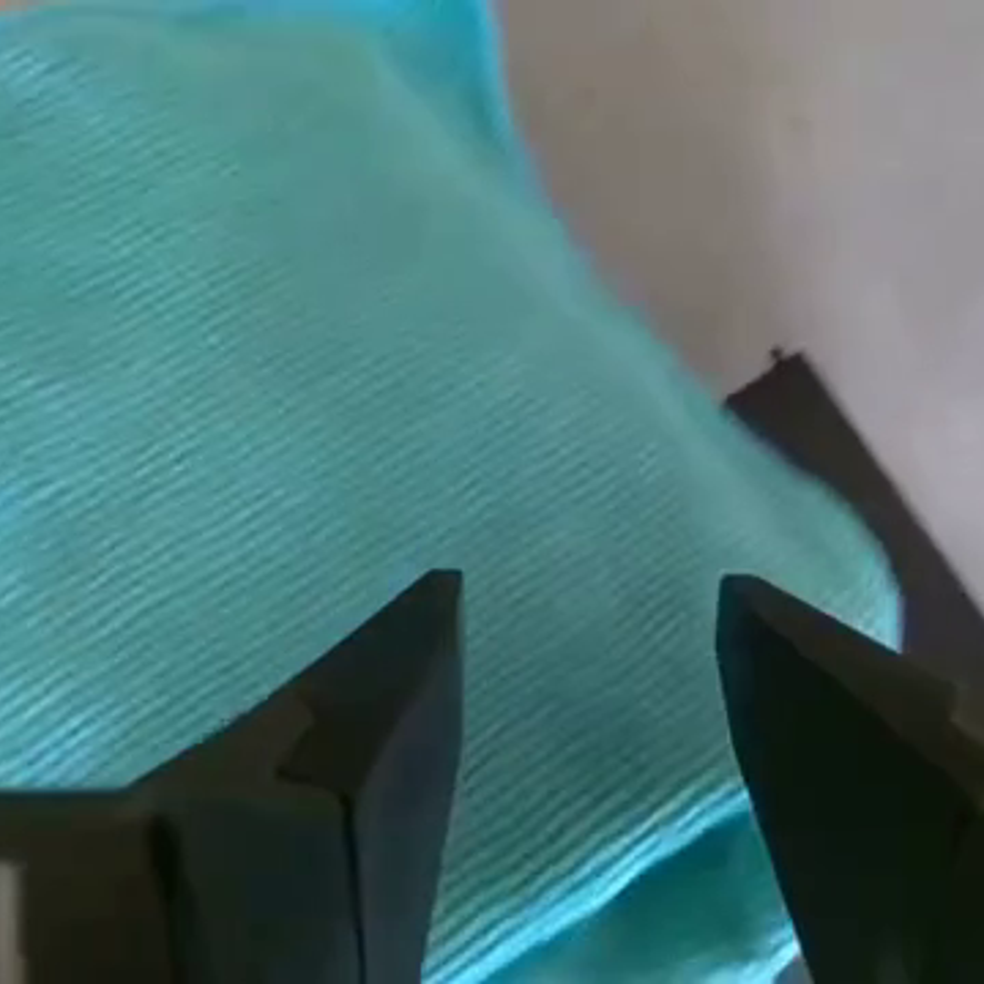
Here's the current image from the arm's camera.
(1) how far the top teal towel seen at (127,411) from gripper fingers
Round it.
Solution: Approximately 8 cm
